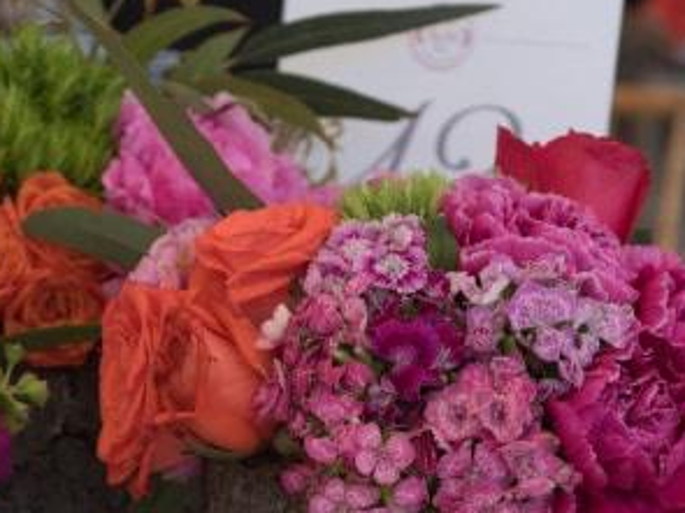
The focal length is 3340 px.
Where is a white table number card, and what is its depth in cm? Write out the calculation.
Position in the image: (463, 66)
Opposite edges: (284, 66), (614, 66)
Apparent span = 614 - 284 = 330 px
Physical span ~ 10.0 cm
Distance = focal length * physical span / apparent span = 3340 * 10.0 / 330 = 101.2 cm
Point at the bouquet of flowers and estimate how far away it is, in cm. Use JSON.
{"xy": [449, 360], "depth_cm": 76.5}
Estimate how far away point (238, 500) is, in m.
0.813
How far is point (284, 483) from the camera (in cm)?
78.8
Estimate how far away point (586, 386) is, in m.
0.760
